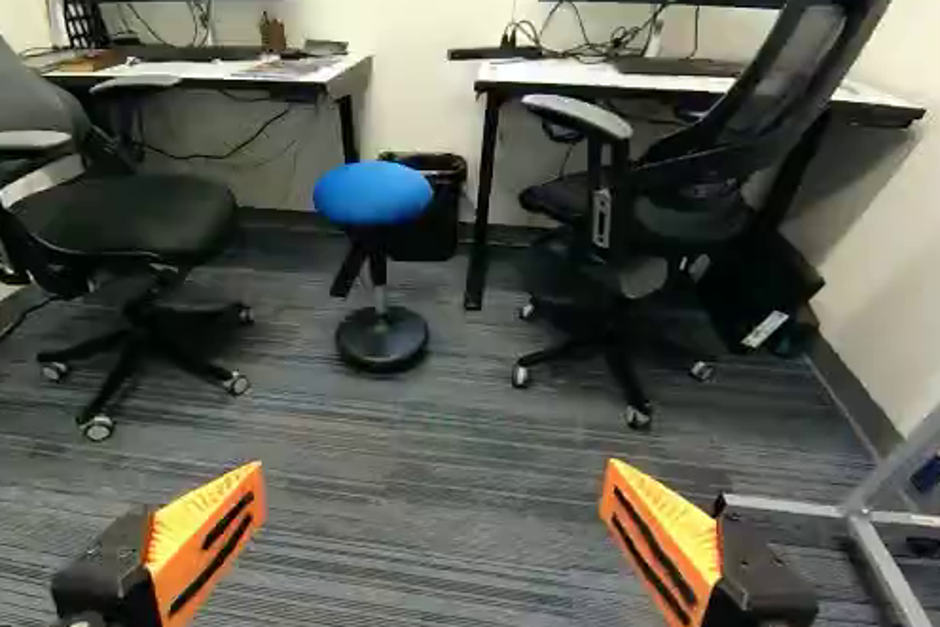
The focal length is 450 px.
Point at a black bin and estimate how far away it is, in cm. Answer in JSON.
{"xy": [429, 239], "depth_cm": 199.3}
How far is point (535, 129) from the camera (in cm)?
182.1
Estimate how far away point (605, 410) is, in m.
1.373
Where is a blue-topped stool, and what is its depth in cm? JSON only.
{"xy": [370, 199], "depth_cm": 110.3}
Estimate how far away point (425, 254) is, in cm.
204.0
